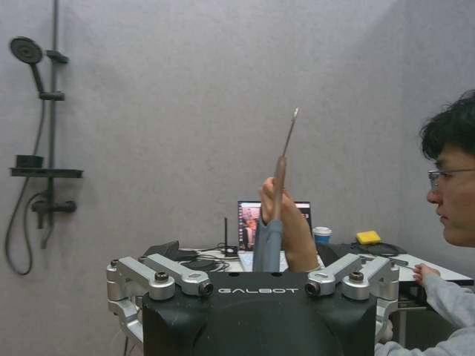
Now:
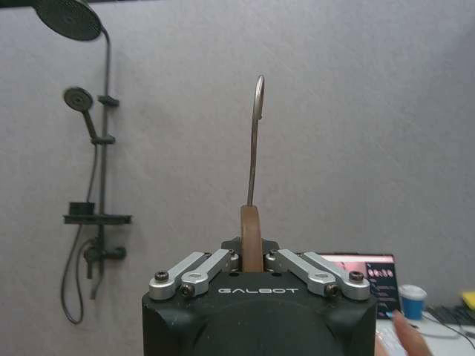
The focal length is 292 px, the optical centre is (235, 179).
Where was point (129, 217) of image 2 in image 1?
[80, 172]
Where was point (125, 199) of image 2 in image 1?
[75, 156]
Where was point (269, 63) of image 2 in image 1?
[216, 37]
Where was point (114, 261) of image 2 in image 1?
[64, 213]
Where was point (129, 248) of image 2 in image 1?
[80, 201]
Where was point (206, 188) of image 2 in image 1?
[156, 147]
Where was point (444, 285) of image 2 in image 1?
[345, 228]
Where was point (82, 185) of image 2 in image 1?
[27, 140]
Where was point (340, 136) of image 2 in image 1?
[273, 107]
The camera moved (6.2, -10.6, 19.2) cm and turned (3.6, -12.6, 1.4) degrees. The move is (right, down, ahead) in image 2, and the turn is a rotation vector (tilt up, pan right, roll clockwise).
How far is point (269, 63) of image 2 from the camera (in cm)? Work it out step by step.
Same point in image 1: (216, 37)
Lens distortion: small
Corrected for the turn = (216, 37) rotated by (-3.6, 12.6, -1.4) degrees = (277, 58)
Shift in x = 277 − 269 = 8 px, too small to triangulate
Estimated depth ≈ 137.0 cm
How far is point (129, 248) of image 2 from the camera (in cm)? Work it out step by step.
Same point in image 1: (80, 201)
Lens distortion: small
Corrected for the turn = (80, 201) rotated by (-3.6, 12.6, -1.4) degrees = (155, 220)
Shift in y = 220 − 248 = -28 px
Pixels from centre = 220 − 179 = 41 px
Depth = (focal length × move down − pixels from centre × move ahead) / shift = (292 × (-10.6) − 41 × 19.2) / (-28) = (-3095.2 − 787.2) / (-28) = -3882.4 / (-28) = 138.7 cm
